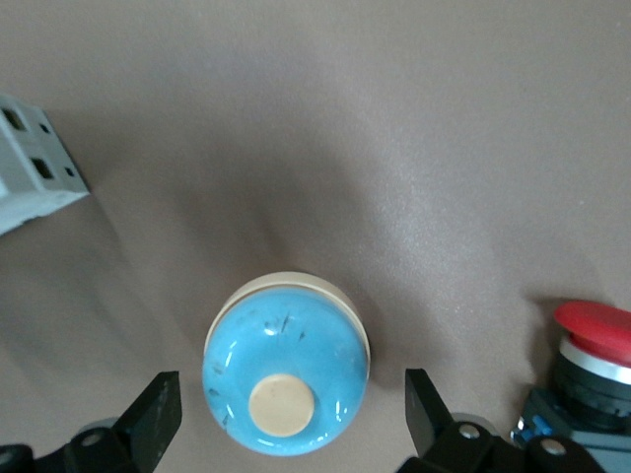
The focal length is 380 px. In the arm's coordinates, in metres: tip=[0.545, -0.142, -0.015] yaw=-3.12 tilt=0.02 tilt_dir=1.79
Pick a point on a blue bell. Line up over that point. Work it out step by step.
Blue bell: at (286, 363)
Spot straight below the gripper: (292, 376)
Offset right in the picture ≈ 0.001 m
Offset up in the picture ≈ 0.028 m
Picture right, in the arm's axes = (cos(yaw), sin(yaw)) = (cos(-3.12), sin(-3.12)) = (-1.000, -0.022)
Picture up, in the arm's axes = (-sin(yaw), cos(yaw)) = (0.022, -1.000)
Move = offset right · picture right + offset up · picture up = 0.001 · (-1.000, -0.022) + 0.028 · (0.022, -1.000) = (0.000, -0.028) m
New position = tip + move = (0.545, -0.142) + (0.000, -0.028) = (0.545, -0.170) m
Distance to move = √(0.000² + (-0.028)²) = 0.028 m
Lined up before the move (within 0.02 m)? 0.028 ≥ 0.02, so no
